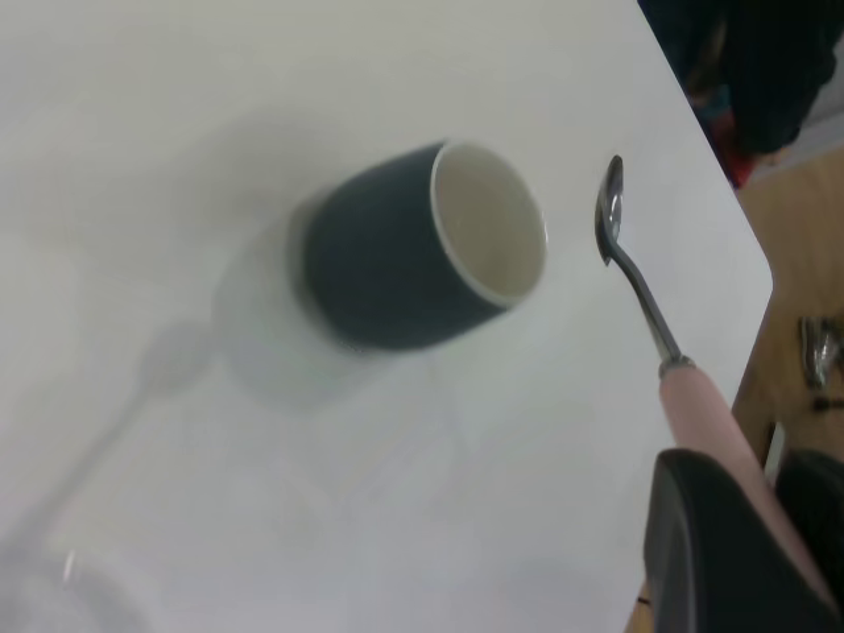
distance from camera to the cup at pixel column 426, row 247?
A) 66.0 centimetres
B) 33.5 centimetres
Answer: B
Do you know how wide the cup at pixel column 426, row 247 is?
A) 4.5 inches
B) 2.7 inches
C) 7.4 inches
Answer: A
